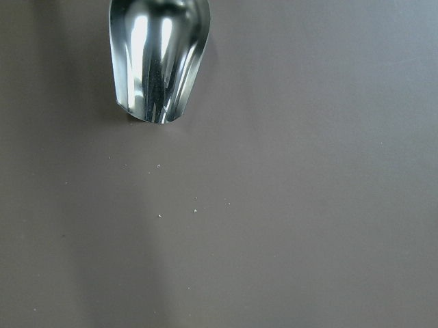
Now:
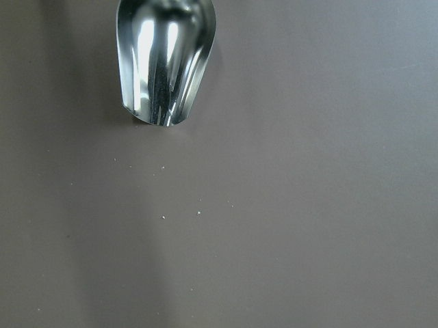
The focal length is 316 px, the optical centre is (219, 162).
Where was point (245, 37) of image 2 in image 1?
[240, 33]
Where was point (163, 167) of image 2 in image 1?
[158, 165]
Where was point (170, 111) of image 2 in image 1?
[164, 107]
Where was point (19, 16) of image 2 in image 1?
[10, 13]
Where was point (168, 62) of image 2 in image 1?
[162, 59]
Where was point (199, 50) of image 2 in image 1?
[193, 46]
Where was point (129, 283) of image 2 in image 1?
[125, 282]
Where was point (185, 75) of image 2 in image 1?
[180, 71]
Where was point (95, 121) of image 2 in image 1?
[89, 119]
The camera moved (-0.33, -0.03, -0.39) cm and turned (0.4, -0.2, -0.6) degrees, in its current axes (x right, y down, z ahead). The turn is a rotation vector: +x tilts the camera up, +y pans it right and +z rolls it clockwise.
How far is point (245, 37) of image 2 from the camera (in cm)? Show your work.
In image 1: (240, 33)
Lens distortion: small
Corrected for the turn = (240, 33) rotated by (-0.4, 0.2, 0.6) degrees = (242, 36)
Disparity in x = 242 - 245 = -3 px, too small to triangulate
Depth by eye ≈ 34.7 cm
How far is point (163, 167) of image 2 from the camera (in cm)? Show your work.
In image 1: (158, 165)
Lens distortion: small
Corrected for the turn = (158, 165) rotated by (-0.4, 0.2, 0.6) degrees = (159, 167)
Disparity in x = 159 - 163 = -4 px, too small to triangulate
Depth by eye ≈ 35.0 cm
